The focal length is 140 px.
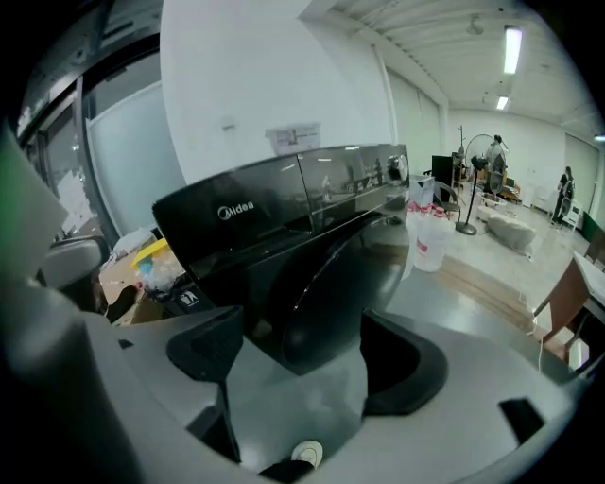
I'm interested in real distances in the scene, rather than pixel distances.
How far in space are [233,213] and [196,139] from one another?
0.983 metres

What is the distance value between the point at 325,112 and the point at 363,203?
1269mm

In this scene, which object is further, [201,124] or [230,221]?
[201,124]

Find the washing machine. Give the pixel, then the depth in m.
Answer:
(275, 213), 0.198 m

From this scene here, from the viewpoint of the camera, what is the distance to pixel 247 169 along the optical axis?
6.39 inches

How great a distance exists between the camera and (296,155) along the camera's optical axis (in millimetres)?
184

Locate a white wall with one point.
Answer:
[265,67]

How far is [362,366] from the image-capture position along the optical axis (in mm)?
540

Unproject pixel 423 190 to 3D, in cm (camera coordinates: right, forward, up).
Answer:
(129.9, 125.0, 54.3)

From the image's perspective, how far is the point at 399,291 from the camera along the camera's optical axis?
0.828 m

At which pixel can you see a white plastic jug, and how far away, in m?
(428,236), 0.893 m

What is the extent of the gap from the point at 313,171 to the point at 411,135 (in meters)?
3.247

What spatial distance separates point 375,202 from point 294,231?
0.206 metres

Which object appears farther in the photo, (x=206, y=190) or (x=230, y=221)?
(x=230, y=221)

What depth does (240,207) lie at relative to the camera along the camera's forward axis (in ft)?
0.570

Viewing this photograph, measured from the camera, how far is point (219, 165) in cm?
80.5

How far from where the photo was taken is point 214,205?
15.8 cm

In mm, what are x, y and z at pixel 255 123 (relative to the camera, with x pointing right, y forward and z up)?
(-344, 802, 817)

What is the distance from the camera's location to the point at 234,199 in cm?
16.7

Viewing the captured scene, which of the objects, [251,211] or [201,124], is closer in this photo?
[251,211]
